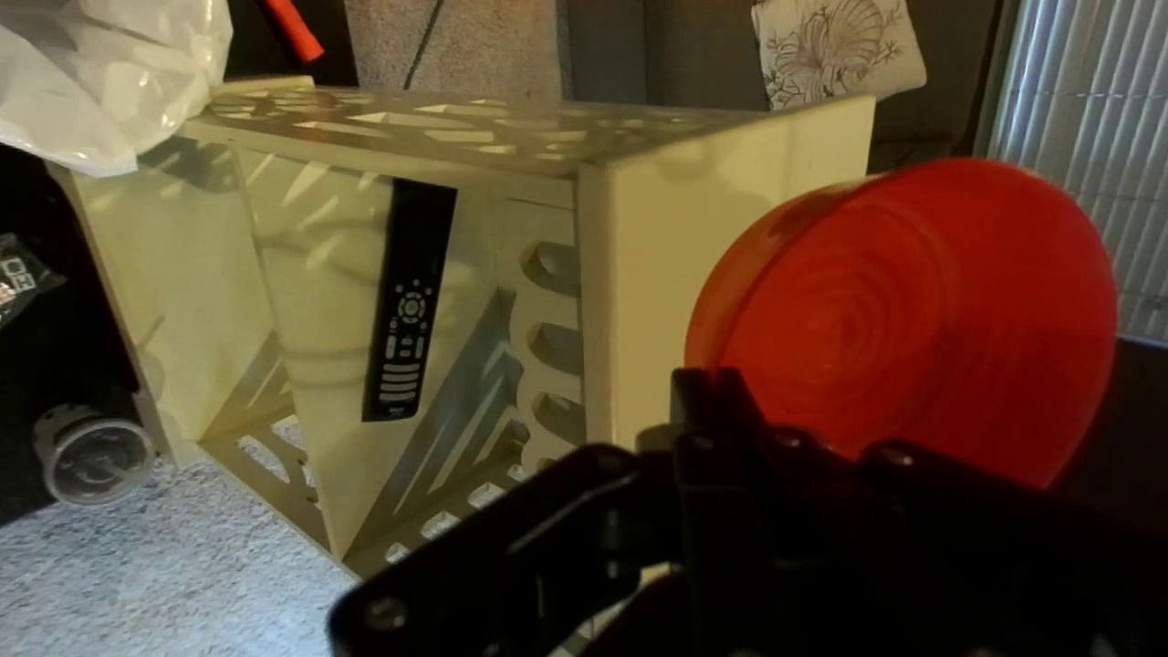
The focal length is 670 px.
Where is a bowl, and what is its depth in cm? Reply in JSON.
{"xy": [912, 310], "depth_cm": 21.0}
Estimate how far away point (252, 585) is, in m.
1.48
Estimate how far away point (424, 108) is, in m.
0.53
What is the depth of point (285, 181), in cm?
47.5
